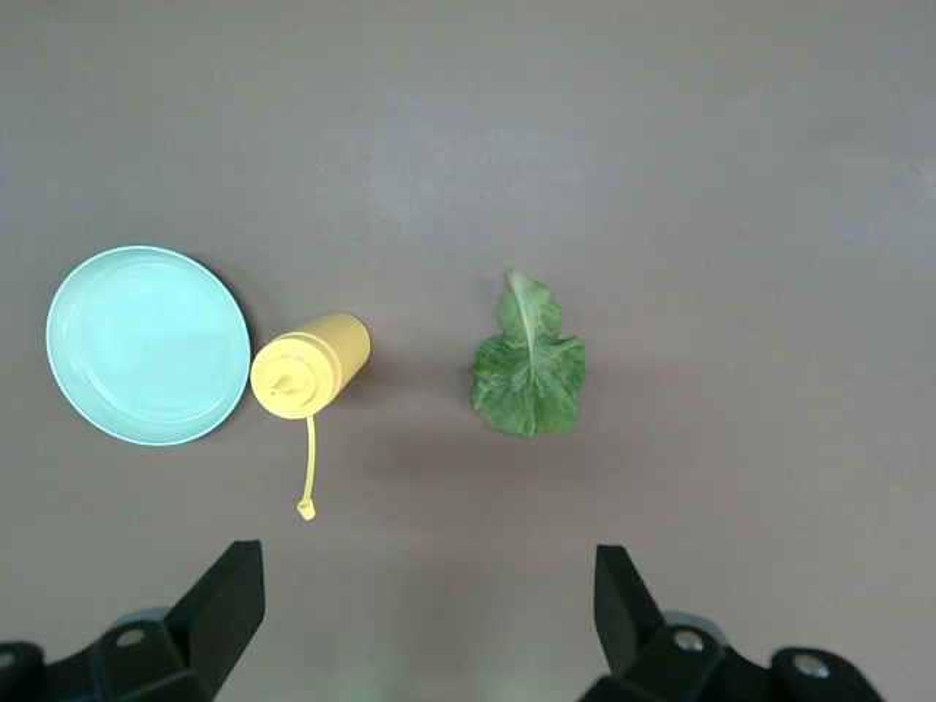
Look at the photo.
### Moving rightward in the image from the yellow squeeze bottle seen at <307, 364>, is the gripper heading toward or away from the green lettuce leaf?
Toward.

### Which side of the green lettuce leaf, right or left as the camera sees it, would you poke so that it slides farther from the yellow squeeze bottle seen at <307, 364>?
Left.

